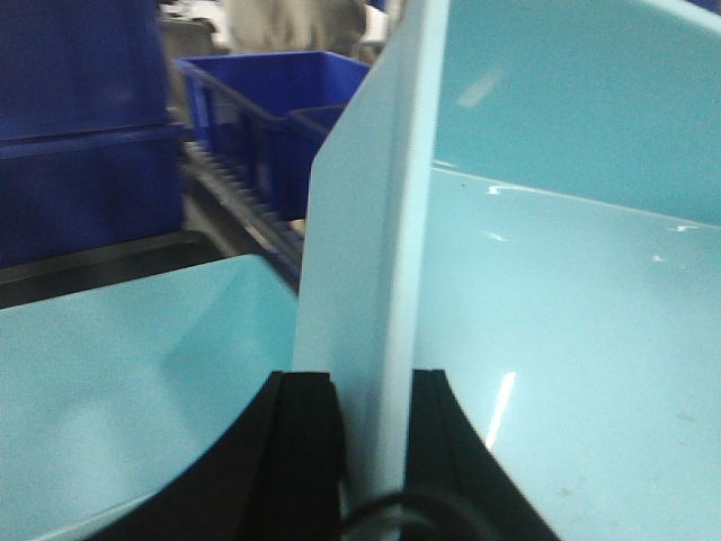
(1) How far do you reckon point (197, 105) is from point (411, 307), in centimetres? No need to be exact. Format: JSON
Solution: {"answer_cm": 97}
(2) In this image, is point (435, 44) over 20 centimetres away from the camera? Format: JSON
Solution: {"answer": false}
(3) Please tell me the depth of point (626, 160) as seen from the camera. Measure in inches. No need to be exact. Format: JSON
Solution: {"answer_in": 8}
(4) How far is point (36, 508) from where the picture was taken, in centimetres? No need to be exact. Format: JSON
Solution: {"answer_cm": 40}
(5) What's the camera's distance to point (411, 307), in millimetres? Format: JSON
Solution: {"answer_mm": 99}
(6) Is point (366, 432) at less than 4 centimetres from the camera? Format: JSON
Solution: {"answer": false}
